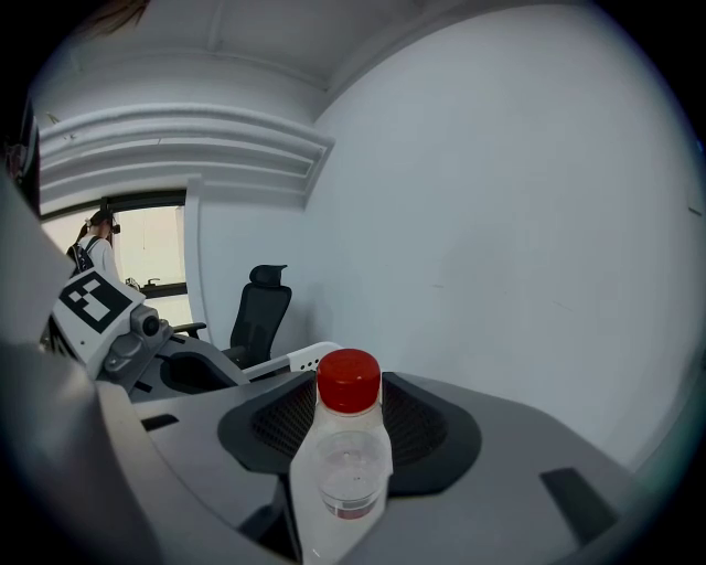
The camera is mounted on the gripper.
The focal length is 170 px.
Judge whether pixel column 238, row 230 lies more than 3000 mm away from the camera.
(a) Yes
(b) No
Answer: b
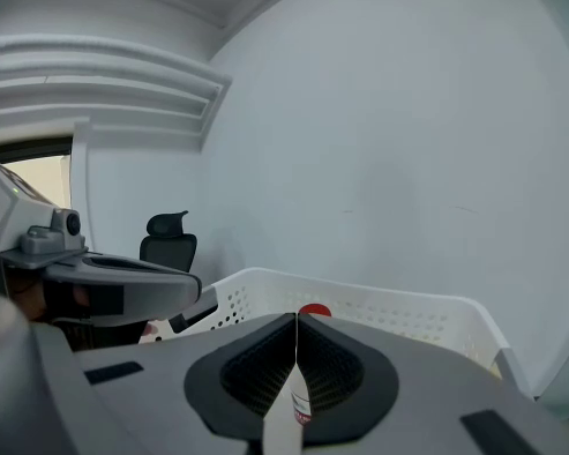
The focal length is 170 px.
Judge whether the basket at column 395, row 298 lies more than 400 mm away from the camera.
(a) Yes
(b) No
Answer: b
